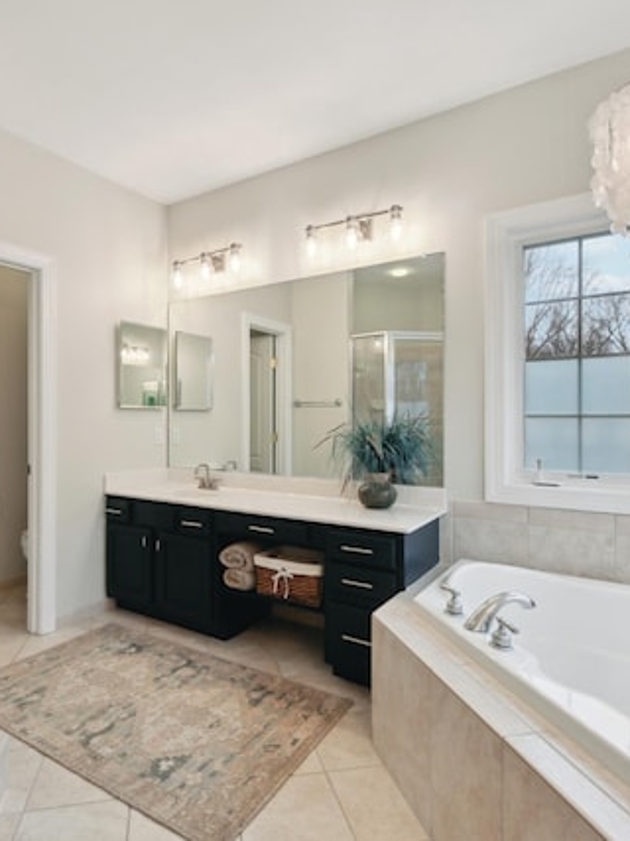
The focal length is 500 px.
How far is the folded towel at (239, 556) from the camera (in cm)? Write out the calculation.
Edge pixels: (218, 553), (257, 553)
True size ≈ 20.8 cm
Size in the image = 257 - 218 = 39 px
Depth = focal length * true size / size in the image = 500 * 20.8 / 39 = 266.7 cm
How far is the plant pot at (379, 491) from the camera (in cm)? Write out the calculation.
Edge pixels: (357, 491), (397, 491)
True size ≈ 20.2 cm
Size in the image = 397 - 357 = 40 px
Depth = focal length * true size / size in the image = 500 * 20.2 / 40 = 252.5 cm
